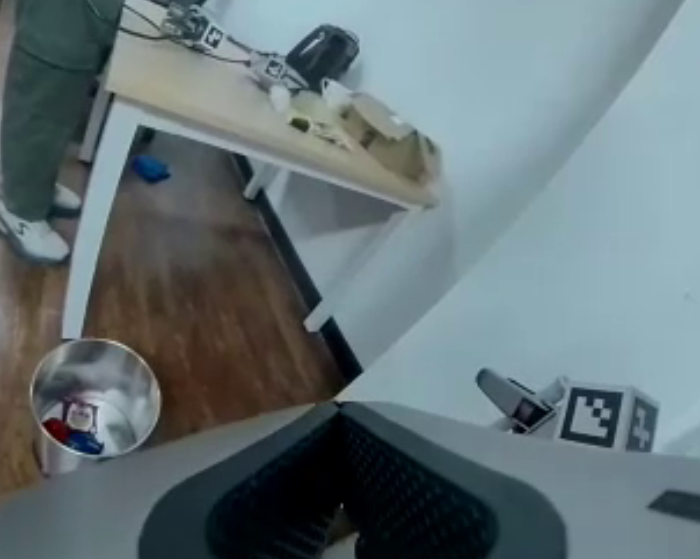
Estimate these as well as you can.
Q1. How far into the scene is the surface at x=91, y=349, counting from the camera?
A1. 641 mm

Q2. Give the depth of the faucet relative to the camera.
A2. no faucet visible

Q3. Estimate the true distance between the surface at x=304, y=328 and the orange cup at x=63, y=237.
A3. not in this picture

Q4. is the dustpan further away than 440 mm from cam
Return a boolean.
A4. not in this picture

Q5. Find the trash can and give the pixel.
A5. x=93, y=404

